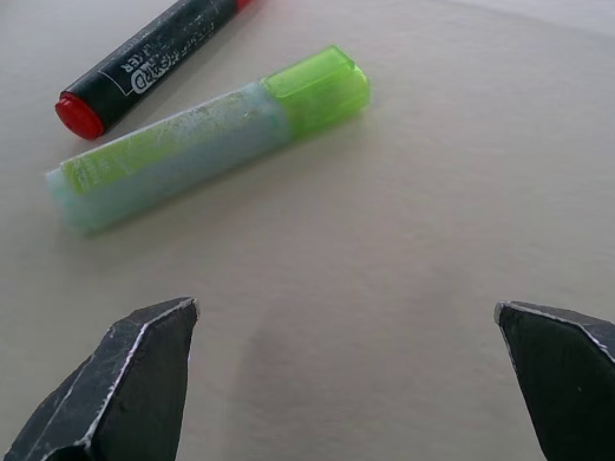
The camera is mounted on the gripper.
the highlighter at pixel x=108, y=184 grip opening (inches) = 0.9
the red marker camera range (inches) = 6.4
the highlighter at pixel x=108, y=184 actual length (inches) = 4.3
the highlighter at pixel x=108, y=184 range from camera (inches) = 5.7
